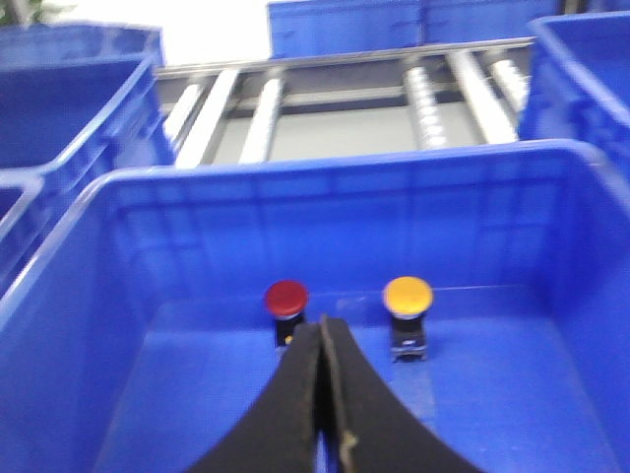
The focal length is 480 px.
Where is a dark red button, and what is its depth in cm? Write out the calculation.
Pixel: (287, 296)
Opposite edges: (265, 298), (307, 298)
Size in the image = 307 - 265 = 42 px
Actual size ≈ 3.7 cm
Distance from the camera = focal length * actual size / size in the image = 480 * 3.7 / 42 = 42.3 cm
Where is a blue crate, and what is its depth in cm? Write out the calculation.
Pixel: (307, 27)
Opposite edges: (271, 30), (419, 20)
Size in the image = sqrt((419 - 271)^2 + (30 - 20)^2) = 148 px
Actual size ≈ 41.6 cm
Distance from the camera = focal length * actual size / size in the image = 480 * 41.6 / 148 = 134.9 cm
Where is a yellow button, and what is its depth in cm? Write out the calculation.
Pixel: (408, 295)
Opposite edges: (383, 295), (432, 295)
Size in the image = 432 - 383 = 49 px
Actual size ≈ 4.0 cm
Distance from the camera = focal length * actual size / size in the image = 480 * 4.0 / 49 = 39.2 cm
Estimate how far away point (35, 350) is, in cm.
33.2
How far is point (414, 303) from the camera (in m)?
0.398
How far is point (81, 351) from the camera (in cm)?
38.4
